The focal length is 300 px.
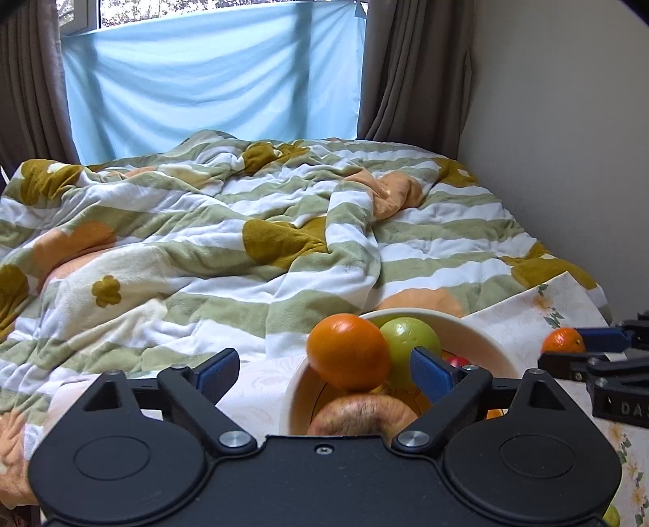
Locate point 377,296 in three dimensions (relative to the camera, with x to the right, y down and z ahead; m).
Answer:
(0.093, 0.022, 0.529)

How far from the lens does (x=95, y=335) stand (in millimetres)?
428

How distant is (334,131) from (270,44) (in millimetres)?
510

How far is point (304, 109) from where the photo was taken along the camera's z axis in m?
1.16

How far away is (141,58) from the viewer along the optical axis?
2.566 ft

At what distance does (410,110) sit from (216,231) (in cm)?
100.1

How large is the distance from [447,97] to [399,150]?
38.1 centimetres

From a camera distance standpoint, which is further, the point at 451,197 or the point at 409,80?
the point at 409,80

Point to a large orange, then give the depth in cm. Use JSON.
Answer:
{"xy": [348, 352], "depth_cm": 17.1}

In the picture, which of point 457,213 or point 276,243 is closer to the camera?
point 276,243

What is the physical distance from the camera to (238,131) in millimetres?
1144

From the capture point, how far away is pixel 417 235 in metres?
0.69

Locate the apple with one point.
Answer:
(410, 340)

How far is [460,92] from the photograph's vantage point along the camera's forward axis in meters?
0.96

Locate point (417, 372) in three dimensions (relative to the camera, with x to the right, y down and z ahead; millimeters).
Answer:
(43, 41, 131)

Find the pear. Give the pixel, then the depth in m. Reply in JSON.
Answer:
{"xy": [362, 415], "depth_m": 0.148}

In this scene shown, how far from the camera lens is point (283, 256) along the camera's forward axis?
56.9cm

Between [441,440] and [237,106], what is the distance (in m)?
1.33

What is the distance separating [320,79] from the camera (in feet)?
3.53

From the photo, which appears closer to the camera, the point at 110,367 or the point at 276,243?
the point at 110,367
